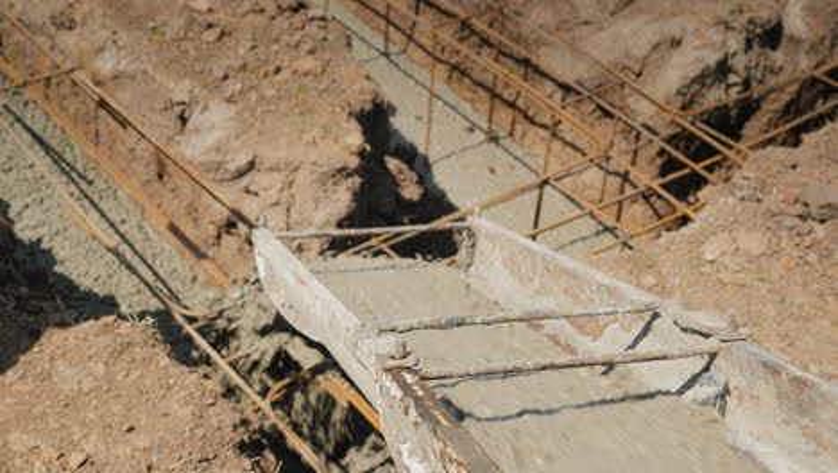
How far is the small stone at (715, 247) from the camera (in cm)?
696.9
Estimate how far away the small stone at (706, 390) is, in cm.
437.9
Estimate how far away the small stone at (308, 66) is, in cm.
791.4
